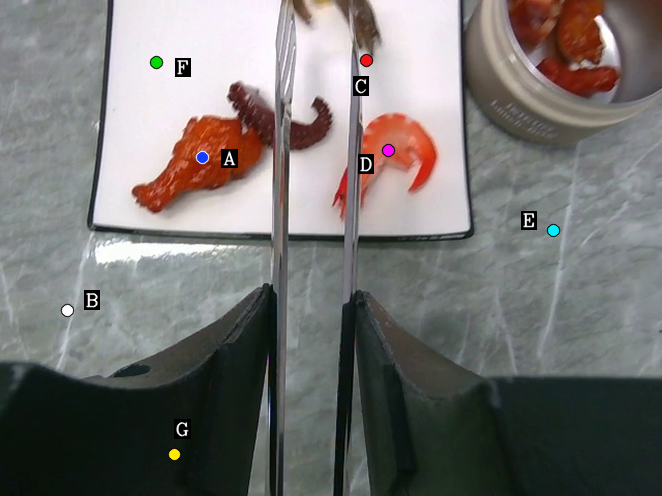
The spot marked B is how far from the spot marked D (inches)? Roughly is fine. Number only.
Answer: 8
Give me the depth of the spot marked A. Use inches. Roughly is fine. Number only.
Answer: 8
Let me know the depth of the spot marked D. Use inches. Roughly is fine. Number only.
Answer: 9
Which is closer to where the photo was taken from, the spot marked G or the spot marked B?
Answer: spot marked G
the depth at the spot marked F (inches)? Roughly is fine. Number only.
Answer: 9
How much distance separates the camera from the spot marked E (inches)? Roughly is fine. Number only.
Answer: 10
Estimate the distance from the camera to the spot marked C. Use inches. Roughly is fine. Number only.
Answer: 10
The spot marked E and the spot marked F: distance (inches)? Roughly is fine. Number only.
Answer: 11
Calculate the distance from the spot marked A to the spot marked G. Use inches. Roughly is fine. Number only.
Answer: 7
